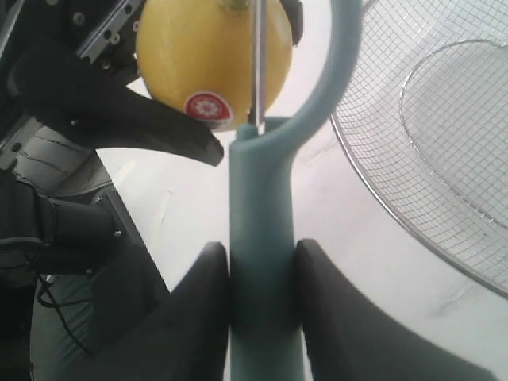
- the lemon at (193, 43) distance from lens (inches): 5
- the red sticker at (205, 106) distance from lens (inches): 5
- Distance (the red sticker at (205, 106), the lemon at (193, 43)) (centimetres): 2
